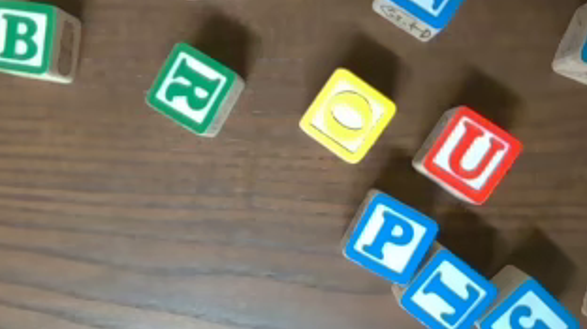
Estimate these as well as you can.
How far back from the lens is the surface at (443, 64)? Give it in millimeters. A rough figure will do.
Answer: ~283 mm
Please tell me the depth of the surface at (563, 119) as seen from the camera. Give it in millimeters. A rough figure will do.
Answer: ~281 mm
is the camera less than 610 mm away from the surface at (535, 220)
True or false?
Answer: True
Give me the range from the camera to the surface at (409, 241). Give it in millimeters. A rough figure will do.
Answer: ~255 mm
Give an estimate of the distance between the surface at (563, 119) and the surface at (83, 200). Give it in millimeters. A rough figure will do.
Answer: ~225 mm
